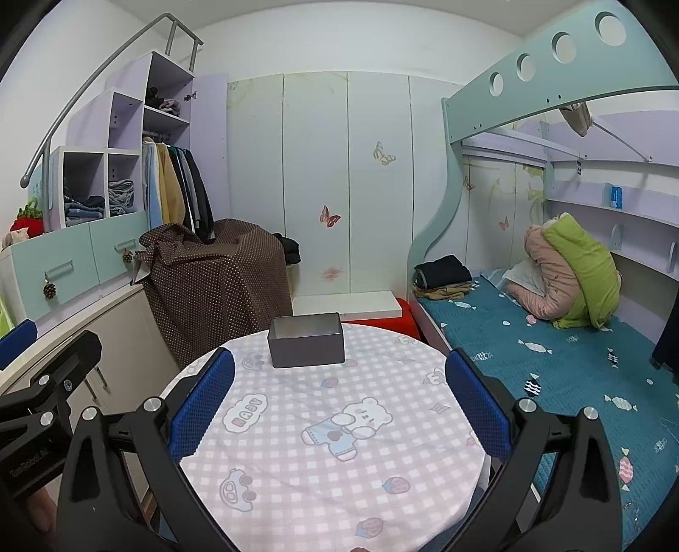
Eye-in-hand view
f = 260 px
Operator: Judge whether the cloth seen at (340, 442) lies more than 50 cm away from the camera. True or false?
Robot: False.
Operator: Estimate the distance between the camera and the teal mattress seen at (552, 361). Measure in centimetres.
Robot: 74
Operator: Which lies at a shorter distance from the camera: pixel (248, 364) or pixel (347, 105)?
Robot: pixel (248, 364)
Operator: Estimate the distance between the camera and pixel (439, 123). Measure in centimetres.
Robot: 138
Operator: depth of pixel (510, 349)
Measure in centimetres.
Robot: 88
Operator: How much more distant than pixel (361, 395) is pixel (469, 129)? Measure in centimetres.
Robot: 71
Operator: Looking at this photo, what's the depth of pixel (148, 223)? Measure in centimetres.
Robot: 96
